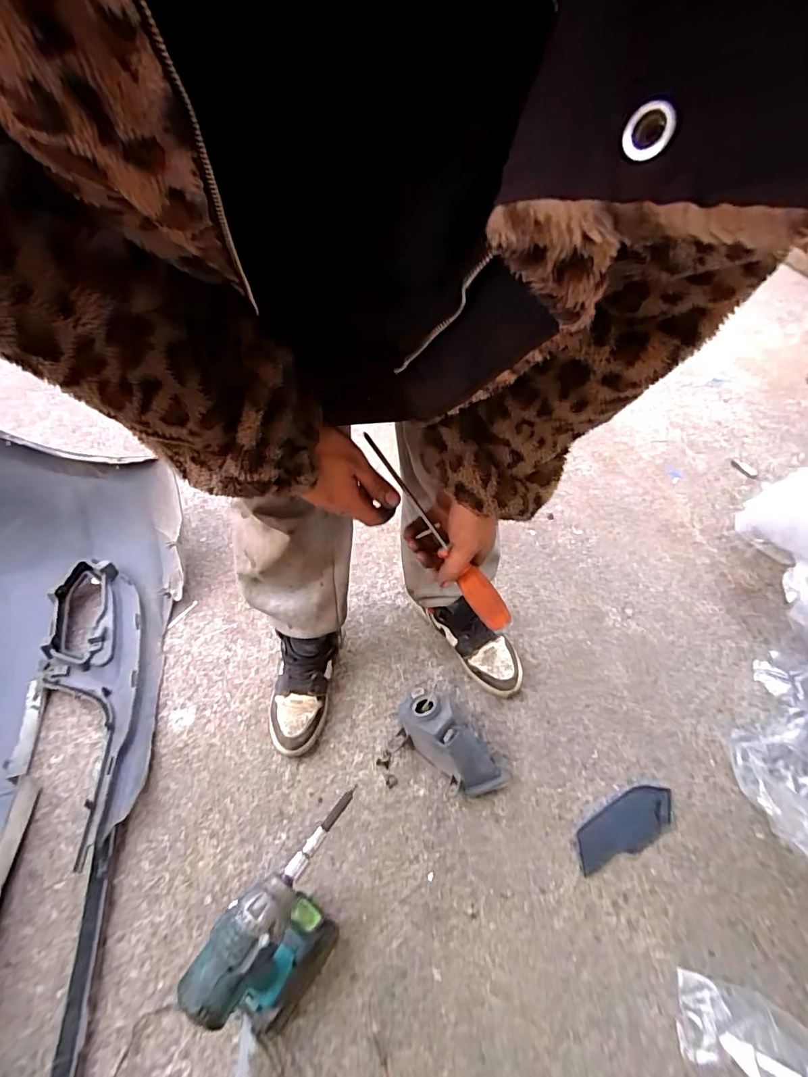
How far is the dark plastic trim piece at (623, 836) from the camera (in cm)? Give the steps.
Edge pixels: (578, 857), (671, 796)
Real size ≈ 17.1 cm
Size in the image = √((671 - 578)² + (857 - 796)²) = 111 px
Focal length ≈ 480 px
Distance from the camera = focal length × real size / size in the image = 480 × 17.1 / 111 = 73.9 cm
